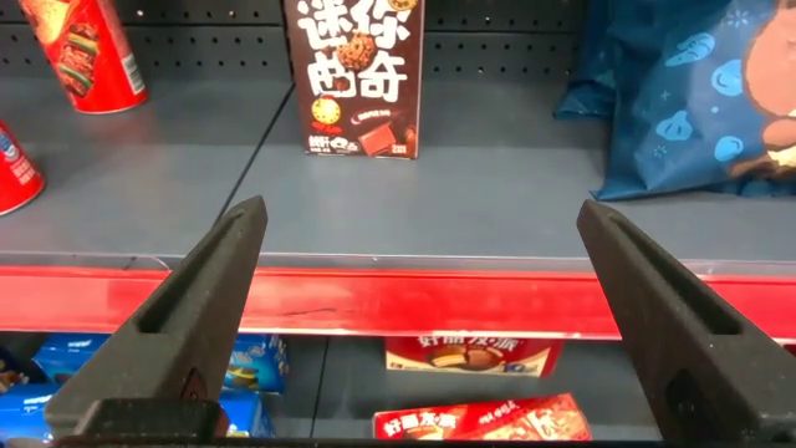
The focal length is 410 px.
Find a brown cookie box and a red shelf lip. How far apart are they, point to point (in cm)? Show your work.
Brown cookie box: at (355, 75), depth ≈ 29.7 cm
Red shelf lip: at (398, 299), depth ≈ 23.5 cm
Offset across the image ≈ 15.6 cm
Depth offset = 29.7 - 23.5 = 6.2 cm
Distance = √(offset across the image² + depth offset²) = √(15.6² + 6.2²) = 16.8 cm
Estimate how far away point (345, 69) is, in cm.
29.4
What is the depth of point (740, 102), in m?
0.24
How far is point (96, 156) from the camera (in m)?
0.34
